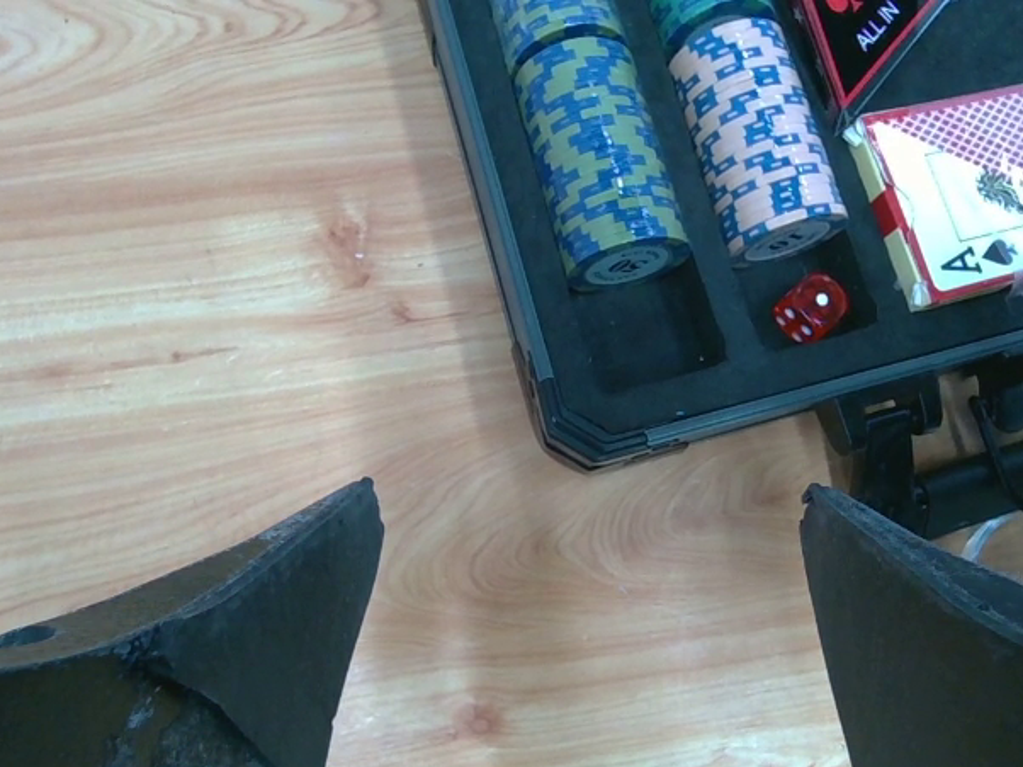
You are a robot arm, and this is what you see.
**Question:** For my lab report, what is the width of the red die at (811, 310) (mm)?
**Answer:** 22 mm

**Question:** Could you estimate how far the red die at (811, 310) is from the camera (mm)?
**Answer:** 233 mm

